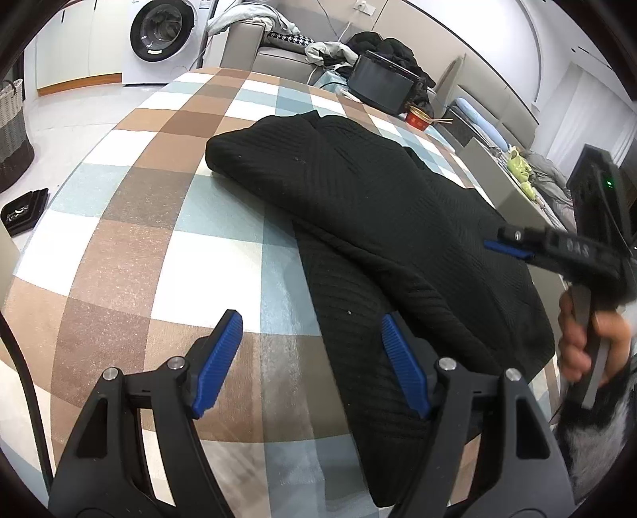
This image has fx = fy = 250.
<question>Could you tell me how far apart the spot at pixel (x=208, y=428) and the spot at pixel (x=147, y=231) really are?
a. 101 millimetres b. 141 millimetres</question>
<answer>b</answer>
<question>Could you tell me how far apart the spot at pixel (x=373, y=47) and the spot at pixel (x=385, y=241) really are?
a. 2181 millimetres b. 507 millimetres c. 1052 millimetres d. 4521 millimetres</question>
<answer>a</answer>
<question>Could you tell me how far apart the spot at pixel (x=332, y=266) and the spot at pixel (x=212, y=379) really are?
a. 237 millimetres b. 116 millimetres</question>
<answer>b</answer>
<question>Where along the depth axis is the spot at pixel (x=332, y=316), counting from the camera?
a. 229 millimetres b. 340 millimetres c. 154 millimetres</question>
<answer>c</answer>
<question>what depth is the spot at pixel (x=147, y=231) at
a. 302 millimetres b. 153 millimetres c. 597 millimetres d. 1178 millimetres</question>
<answer>b</answer>
<question>How far is the spot at pixel (x=212, y=379) from me, looking through this camera?
a. 75 millimetres b. 36 millimetres</question>
<answer>a</answer>
